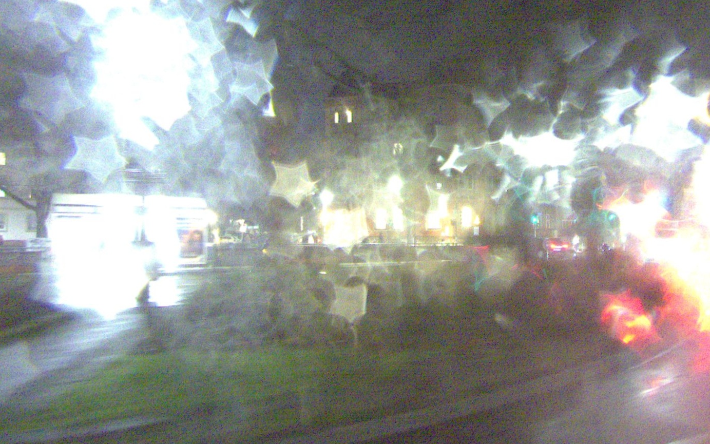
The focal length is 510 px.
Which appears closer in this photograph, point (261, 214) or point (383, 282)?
point (261, 214)

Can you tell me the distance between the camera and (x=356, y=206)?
58134mm

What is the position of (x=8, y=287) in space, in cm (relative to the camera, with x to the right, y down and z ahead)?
(-516, 94, 791)

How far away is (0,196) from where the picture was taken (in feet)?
168

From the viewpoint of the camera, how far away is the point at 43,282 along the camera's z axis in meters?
8.29

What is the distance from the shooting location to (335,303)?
23.8ft

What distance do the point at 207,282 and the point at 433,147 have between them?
4805 centimetres

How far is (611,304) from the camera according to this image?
7.78 meters

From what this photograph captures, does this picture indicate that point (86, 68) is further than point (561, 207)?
No

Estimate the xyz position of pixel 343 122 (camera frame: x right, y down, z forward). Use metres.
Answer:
(-1.33, -11.05, 58.94)

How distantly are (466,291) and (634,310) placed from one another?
2.71 metres

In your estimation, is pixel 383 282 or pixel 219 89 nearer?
pixel 219 89

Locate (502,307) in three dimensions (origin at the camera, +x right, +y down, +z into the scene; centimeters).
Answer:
(222, 123, 747)

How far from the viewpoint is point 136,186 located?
11.9 m

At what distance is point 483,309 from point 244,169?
40.6m

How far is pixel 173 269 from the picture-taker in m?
20.2

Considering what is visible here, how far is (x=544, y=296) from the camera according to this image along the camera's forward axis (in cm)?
783

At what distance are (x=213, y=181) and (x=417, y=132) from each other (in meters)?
22.2

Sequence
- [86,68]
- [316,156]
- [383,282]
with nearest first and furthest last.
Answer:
[86,68] → [383,282] → [316,156]

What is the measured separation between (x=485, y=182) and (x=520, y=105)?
46424mm

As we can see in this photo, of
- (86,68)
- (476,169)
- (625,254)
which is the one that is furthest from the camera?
(476,169)

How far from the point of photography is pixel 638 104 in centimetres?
1136

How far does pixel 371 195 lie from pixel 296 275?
48.9 meters
